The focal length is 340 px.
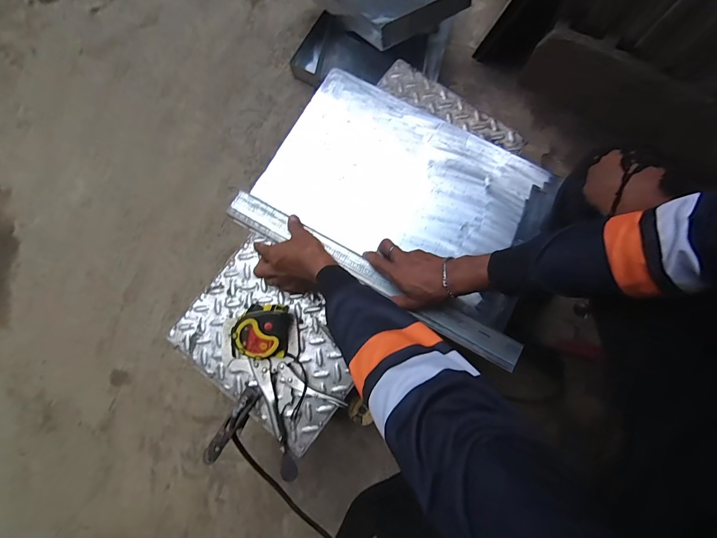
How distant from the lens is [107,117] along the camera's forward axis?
0.97 metres

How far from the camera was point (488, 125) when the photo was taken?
2.092 feet

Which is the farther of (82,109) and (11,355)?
(82,109)

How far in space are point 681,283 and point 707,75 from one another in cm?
75.9

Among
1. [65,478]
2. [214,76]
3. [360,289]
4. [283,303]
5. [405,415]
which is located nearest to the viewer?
[405,415]

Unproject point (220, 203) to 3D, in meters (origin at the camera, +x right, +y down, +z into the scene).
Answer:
(-0.386, -0.183, 0.945)

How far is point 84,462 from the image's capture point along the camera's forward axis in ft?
2.62

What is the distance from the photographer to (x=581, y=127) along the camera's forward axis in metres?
0.96

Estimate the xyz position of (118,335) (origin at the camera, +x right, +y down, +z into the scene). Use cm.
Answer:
(-61.8, 17.1, 86.9)

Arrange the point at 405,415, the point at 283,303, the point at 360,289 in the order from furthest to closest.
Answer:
the point at 283,303 → the point at 360,289 → the point at 405,415

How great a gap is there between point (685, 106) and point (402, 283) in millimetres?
883

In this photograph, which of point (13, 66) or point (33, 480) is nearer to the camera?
point (33, 480)

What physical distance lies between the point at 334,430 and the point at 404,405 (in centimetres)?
60.8

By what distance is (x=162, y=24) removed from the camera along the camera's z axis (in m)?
1.04

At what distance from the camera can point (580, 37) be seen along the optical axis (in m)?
0.82

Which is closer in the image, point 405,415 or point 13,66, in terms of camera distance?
point 405,415

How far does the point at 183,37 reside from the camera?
1.04 metres

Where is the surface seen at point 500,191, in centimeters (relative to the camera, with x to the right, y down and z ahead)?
(26.1, -14.3, 62.3)

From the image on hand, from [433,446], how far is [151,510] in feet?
2.86

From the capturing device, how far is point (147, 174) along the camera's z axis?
0.95m

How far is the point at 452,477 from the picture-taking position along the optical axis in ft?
0.73

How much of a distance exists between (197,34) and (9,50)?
1.983ft

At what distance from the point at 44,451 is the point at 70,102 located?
3.077ft
